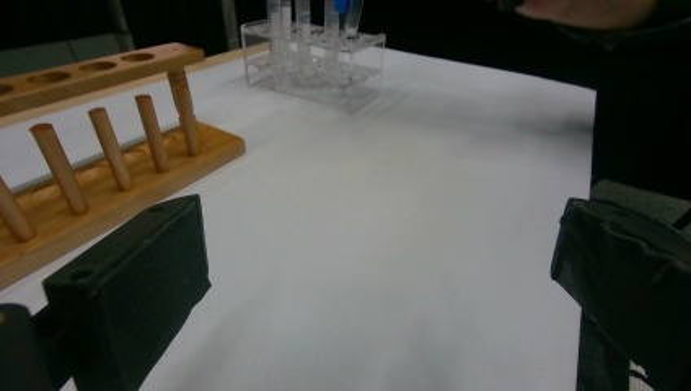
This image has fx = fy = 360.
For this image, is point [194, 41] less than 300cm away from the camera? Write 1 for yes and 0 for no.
1

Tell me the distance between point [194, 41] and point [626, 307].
2756mm

